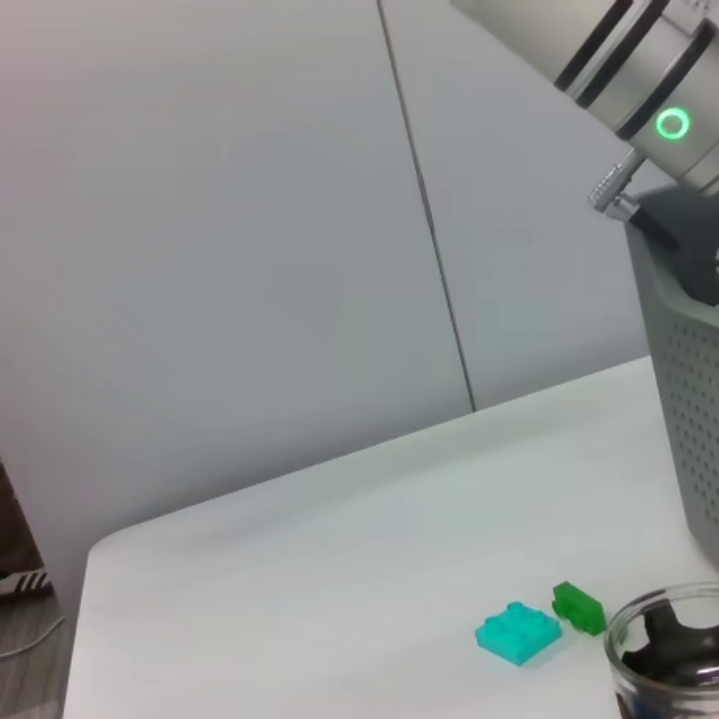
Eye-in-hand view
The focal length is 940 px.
true width of the block near <517, 635>: 3.5 cm
